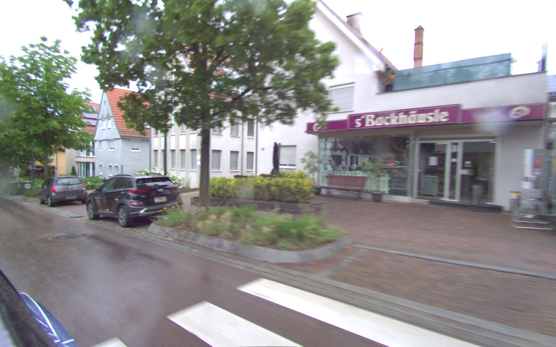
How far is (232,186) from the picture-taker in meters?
12.1

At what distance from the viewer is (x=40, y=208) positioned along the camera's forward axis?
47.5ft

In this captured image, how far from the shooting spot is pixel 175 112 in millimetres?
8425

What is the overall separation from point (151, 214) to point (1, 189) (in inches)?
1137

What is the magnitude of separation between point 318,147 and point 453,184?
614 cm

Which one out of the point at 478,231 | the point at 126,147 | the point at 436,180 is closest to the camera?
the point at 478,231

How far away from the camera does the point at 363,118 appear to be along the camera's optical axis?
1141cm

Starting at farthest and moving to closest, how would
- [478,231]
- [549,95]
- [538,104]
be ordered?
[549,95] → [538,104] → [478,231]

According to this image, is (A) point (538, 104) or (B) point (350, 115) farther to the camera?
(B) point (350, 115)

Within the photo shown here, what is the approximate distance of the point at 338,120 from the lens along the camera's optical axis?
12.2 m

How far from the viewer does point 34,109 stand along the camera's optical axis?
59.5 ft

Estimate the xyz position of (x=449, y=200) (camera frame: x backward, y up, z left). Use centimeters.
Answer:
(-1041, -97, -633)

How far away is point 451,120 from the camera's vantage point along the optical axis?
371 inches

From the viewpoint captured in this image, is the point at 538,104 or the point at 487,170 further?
the point at 487,170

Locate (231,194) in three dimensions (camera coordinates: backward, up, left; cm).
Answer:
(-1247, -90, 183)

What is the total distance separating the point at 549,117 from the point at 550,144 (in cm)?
151

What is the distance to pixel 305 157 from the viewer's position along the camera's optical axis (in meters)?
12.6

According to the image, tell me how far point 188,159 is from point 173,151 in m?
2.76

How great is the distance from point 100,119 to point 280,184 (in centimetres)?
3068

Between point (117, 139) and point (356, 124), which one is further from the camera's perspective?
point (117, 139)

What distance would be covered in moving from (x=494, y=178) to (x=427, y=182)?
10.9 ft

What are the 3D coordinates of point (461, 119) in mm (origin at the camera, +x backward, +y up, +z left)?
(-9244, 1645, -6018)

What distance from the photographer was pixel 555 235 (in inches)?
231
